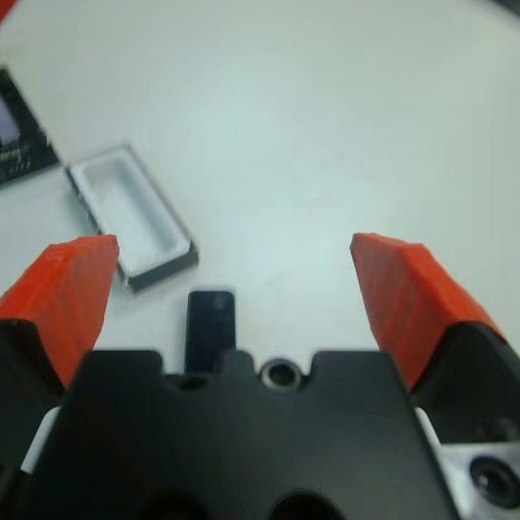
Does the box seen at x=129, y=217 measure narrower than 10 cm?
yes

Centring the box seen at x=129, y=217 horizontally in the frame: does it need to travel right or left?
right

